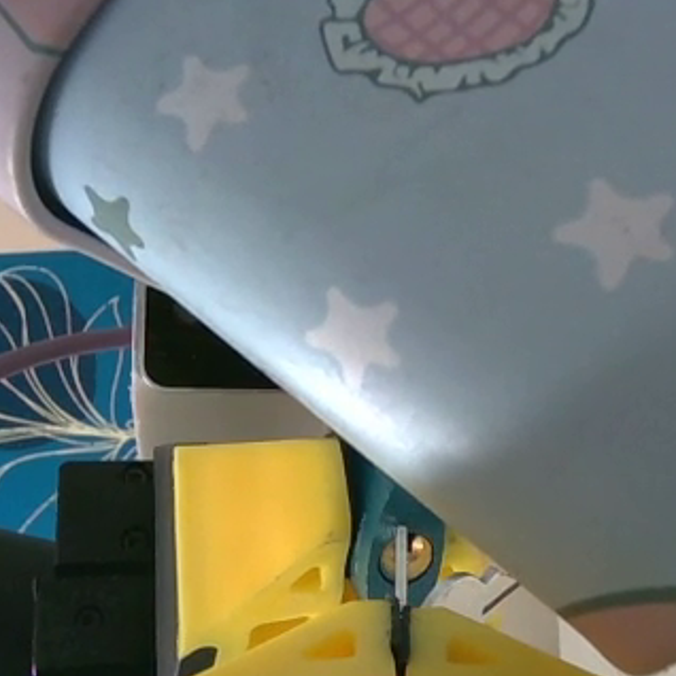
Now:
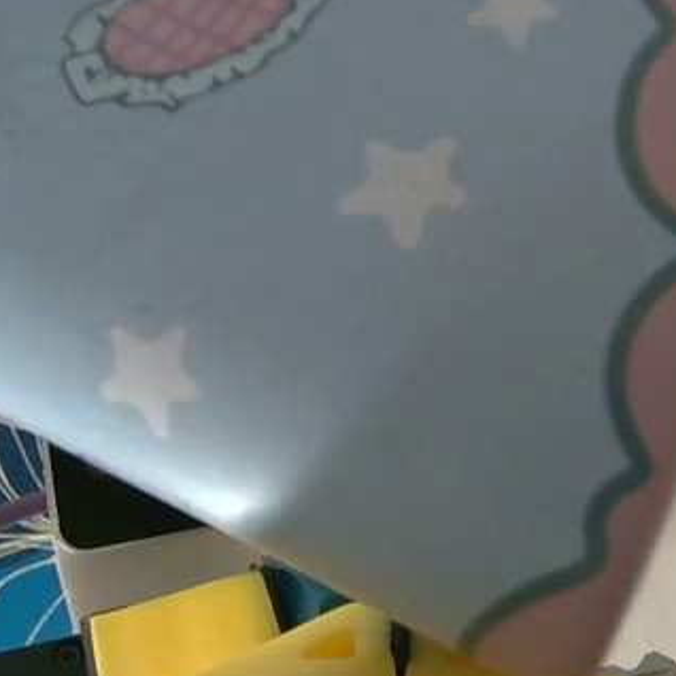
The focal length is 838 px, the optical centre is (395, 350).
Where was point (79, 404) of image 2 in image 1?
moved
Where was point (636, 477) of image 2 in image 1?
moved
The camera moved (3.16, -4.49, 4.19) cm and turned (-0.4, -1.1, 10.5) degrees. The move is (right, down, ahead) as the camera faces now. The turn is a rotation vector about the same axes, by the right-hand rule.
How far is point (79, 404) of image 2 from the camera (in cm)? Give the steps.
Same point in image 1: it moved, so can't triangulate
Depth ~ 5.9 cm
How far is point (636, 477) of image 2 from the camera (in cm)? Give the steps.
Same point in image 1: it moved, so can't triangulate
Depth ~ 5.1 cm
